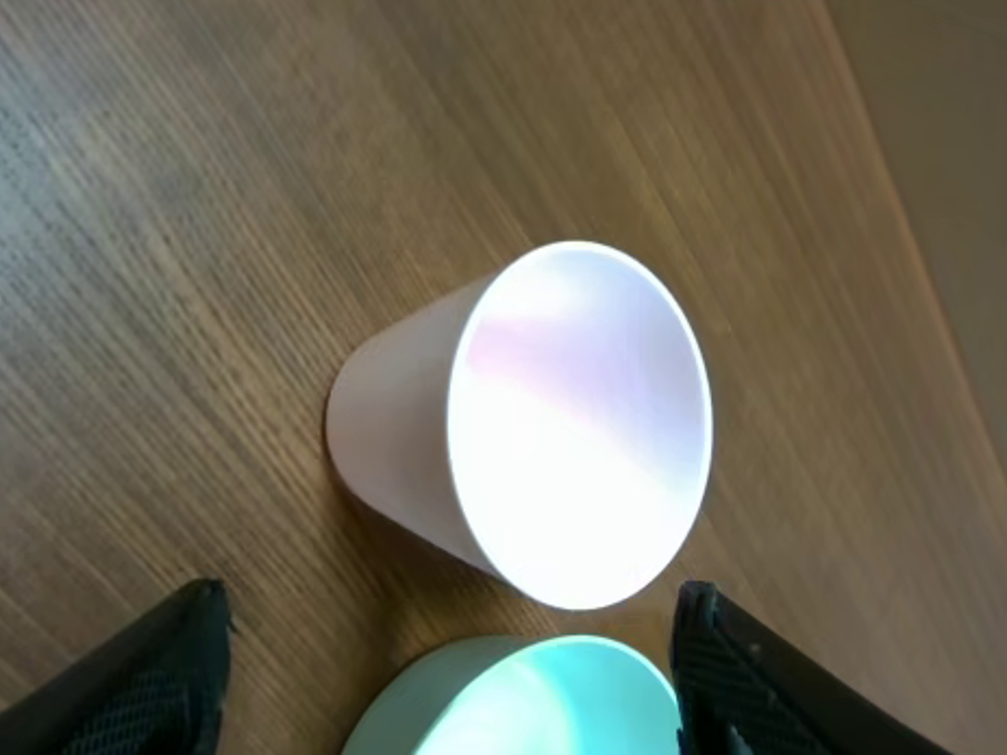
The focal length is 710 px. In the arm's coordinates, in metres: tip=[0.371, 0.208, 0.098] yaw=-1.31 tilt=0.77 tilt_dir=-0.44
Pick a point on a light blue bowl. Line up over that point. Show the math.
Light blue bowl: at (562, 697)
Spot straight below the gripper: (224, 524)
Offset right in the picture ≈ 0.115 m
Offset up in the picture ≈ -0.064 m
Picture right, in the arm's axes = (cos(yaw), sin(yaw)) = (cos(-1.31), sin(-1.31)) = (0.258, -0.966)
Picture up, in the arm's axes = (-sin(yaw), cos(yaw)) = (0.966, 0.258)
Move = offset right · picture right + offset up · picture up = 0.115 · (0.258, -0.966) + (-0.064) · (0.966, 0.258) = (-0.032, -0.128) m
Target = tip + move = (0.371, 0.208) + (-0.032, -0.128) = (0.339, 0.080) m
Distance to move = √((-0.032)² + (-0.128)²) = 0.132 m
Lined up to begin with (within 0.02 m)? 0.132 ≥ 0.02, so no
